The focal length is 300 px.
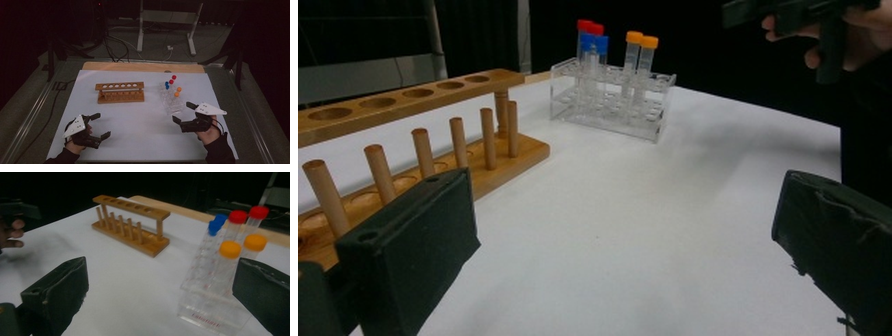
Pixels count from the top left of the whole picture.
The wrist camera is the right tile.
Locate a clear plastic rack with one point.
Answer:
(610, 98)

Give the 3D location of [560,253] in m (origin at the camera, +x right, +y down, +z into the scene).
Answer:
(-0.024, 0.063, 0.221)

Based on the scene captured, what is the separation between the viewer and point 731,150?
1.300 feet

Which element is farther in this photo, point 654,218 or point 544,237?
point 654,218

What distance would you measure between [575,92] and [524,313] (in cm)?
29.9

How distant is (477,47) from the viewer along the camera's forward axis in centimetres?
229.6

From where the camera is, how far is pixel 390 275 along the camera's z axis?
0.180ft

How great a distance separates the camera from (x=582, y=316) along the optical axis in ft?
0.59

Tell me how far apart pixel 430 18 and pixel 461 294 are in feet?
5.77

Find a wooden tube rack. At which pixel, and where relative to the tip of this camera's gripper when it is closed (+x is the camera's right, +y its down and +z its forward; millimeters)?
(423, 149), offset (-131, -20, 100)

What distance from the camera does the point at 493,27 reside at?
233.2cm

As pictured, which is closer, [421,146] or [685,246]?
[421,146]

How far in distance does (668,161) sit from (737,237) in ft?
0.41

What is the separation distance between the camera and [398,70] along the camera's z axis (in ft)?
5.18

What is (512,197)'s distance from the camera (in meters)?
0.27

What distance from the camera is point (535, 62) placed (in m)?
1.57

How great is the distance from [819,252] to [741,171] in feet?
0.99

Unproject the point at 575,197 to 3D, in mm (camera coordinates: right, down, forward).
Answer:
(-17, 28, 280)

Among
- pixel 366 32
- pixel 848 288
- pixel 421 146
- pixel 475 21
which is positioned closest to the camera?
pixel 848 288
